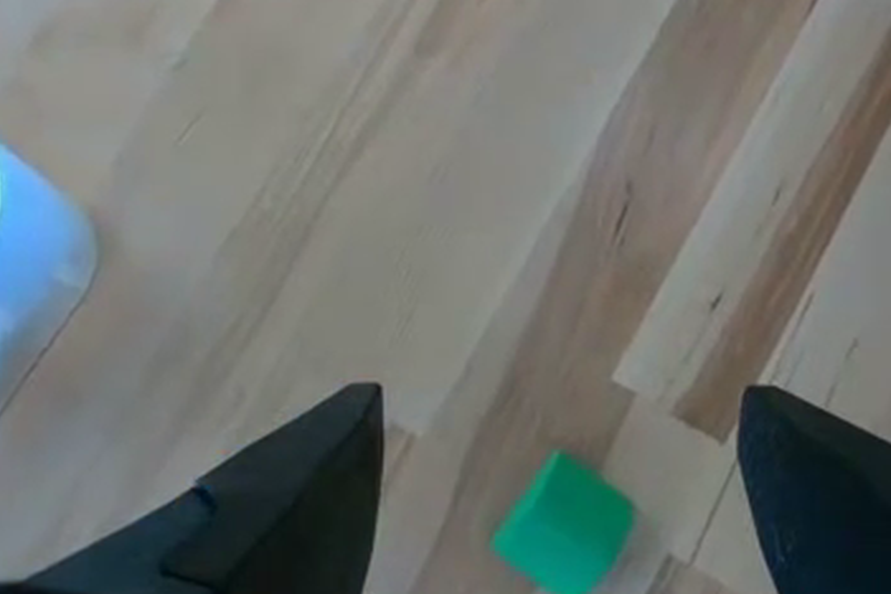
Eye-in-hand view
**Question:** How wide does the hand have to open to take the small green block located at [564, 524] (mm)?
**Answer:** Just about 35 mm.

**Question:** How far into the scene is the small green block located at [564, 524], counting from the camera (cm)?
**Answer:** The small green block located at [564, 524] sits about 25.3 cm away.

